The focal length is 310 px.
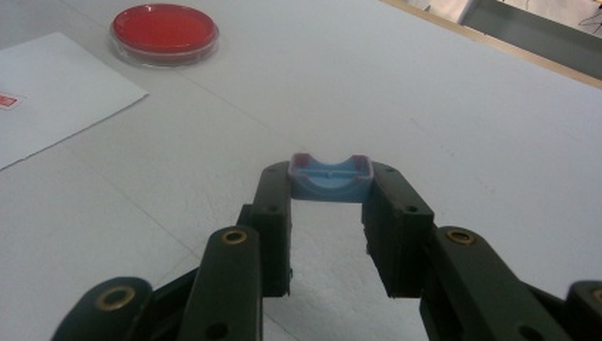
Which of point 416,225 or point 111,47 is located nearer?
point 416,225

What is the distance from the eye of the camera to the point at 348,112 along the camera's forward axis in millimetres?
228

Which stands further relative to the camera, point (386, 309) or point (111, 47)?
point (111, 47)

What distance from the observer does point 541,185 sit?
0.685 feet

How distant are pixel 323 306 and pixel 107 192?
0.386 ft

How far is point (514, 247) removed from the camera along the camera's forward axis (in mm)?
170

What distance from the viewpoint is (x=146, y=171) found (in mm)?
164

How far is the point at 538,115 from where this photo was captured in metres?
0.270

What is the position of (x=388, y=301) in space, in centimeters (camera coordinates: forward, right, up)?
(13.9, 4.0, -5.9)

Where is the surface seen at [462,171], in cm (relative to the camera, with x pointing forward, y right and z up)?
(20.5, 10.9, 0.0)

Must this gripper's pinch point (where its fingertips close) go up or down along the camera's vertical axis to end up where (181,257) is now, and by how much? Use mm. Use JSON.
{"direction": "down", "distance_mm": 30}

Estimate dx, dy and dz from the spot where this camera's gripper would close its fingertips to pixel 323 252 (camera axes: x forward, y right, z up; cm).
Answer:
(3.8, 0.2, -3.1)

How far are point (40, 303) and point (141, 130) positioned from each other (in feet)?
0.329

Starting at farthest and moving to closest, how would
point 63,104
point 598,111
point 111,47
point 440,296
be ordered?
1. point 598,111
2. point 111,47
3. point 63,104
4. point 440,296

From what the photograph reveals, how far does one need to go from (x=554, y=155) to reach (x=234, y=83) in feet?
0.818

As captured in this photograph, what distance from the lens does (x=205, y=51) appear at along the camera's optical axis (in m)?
0.239

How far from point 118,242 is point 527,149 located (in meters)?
0.277

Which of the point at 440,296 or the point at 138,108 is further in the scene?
the point at 138,108

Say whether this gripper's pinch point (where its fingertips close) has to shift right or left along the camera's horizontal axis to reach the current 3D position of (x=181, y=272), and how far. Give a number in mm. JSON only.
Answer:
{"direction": "left", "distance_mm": 60}

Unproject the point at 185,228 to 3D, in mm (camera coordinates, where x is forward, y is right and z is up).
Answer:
(147, -55, -27)

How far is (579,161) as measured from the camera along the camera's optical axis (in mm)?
235

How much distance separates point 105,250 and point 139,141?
2.68 inches

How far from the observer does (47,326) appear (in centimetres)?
11.3

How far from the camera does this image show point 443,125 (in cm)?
23.8

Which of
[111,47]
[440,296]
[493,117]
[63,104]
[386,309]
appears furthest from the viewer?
[493,117]

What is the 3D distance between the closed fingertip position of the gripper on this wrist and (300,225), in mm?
51

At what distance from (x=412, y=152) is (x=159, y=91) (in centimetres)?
17.7
